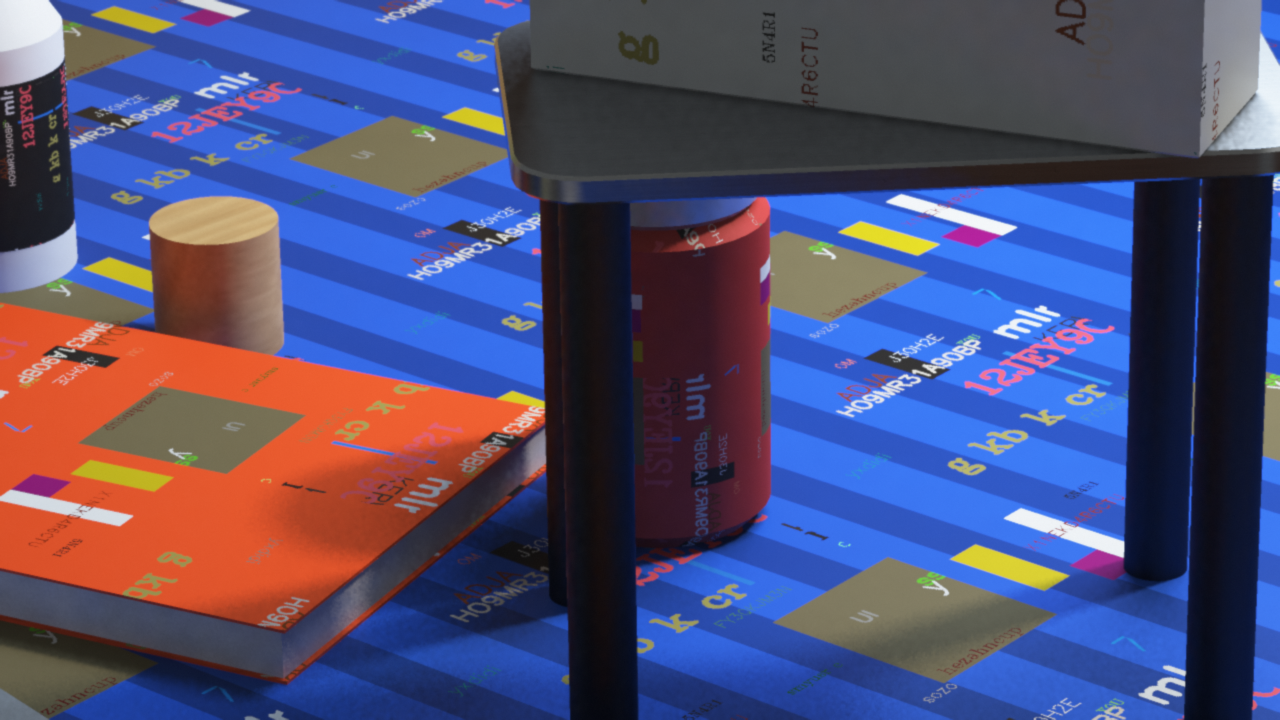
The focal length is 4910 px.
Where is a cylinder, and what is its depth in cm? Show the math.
Position in the image: (218, 273)
Edge pixels: (152, 280), (280, 274)
Size in pixels = √((280 - 152)² + (280 - 274)²) = 128 px
Physical size ≈ 4.2 cm
Distance from the camera = focal length · physical size / size in pixels = 4910 · 4.2 / 128 = 161.1 cm
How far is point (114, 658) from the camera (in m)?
1.43
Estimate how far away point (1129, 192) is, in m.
1.76
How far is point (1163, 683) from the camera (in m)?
1.41
